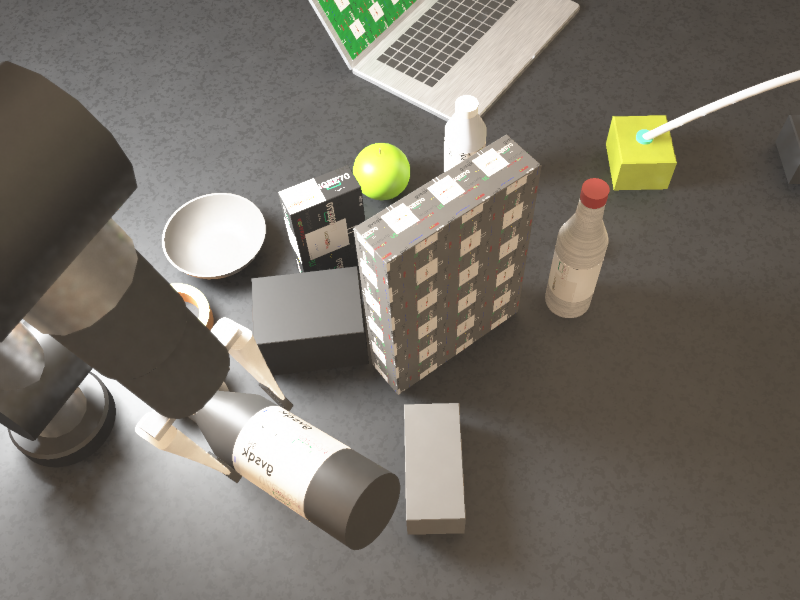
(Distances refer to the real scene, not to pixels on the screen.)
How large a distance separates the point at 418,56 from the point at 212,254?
18.80 inches

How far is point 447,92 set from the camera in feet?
4.31

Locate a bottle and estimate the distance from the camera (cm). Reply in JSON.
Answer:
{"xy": [301, 466], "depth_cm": 59.7}

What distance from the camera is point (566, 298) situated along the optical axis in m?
1.07

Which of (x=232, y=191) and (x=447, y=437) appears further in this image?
(x=232, y=191)

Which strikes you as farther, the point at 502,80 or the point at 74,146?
the point at 502,80

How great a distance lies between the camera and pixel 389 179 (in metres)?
1.16

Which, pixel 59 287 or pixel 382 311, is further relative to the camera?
pixel 382 311

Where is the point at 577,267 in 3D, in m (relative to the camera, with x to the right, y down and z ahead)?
(0.213, -0.039, 1.005)

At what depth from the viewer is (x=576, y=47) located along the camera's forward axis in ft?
4.50

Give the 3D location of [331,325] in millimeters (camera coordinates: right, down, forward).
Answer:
(-83, 31, 1014)

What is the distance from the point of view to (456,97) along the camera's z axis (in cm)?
130.7

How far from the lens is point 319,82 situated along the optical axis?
135.2 cm

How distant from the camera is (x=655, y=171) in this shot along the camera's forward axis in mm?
1176

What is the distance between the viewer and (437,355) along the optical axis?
104.4 centimetres

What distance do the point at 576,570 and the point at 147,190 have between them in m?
0.80

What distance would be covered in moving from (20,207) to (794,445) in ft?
3.02

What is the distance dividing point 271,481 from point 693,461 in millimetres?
590
